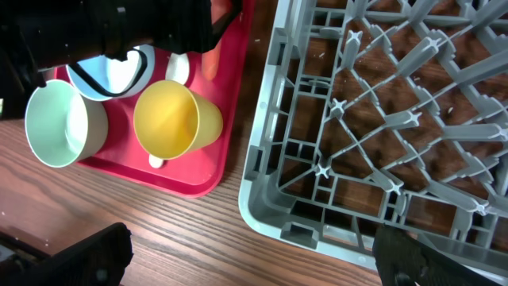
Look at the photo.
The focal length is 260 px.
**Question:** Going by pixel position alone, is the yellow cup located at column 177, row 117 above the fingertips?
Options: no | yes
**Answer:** yes

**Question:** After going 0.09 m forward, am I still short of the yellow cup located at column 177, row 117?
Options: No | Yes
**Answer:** Yes

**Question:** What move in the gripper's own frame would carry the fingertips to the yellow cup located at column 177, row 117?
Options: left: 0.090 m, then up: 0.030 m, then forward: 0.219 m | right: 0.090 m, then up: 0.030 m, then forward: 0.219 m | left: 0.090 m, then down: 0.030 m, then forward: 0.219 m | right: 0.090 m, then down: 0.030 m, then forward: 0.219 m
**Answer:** left: 0.090 m, then down: 0.030 m, then forward: 0.219 m

